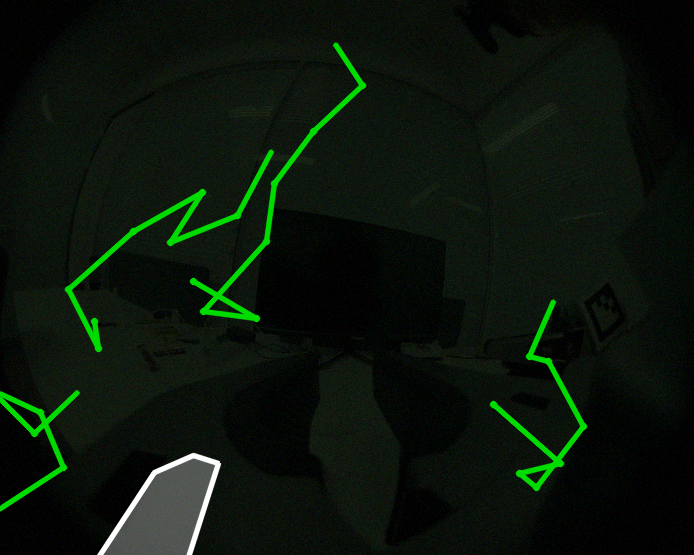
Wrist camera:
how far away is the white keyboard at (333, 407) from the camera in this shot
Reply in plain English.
The camera is separated from the white keyboard at (333, 407) by 28.0 cm.
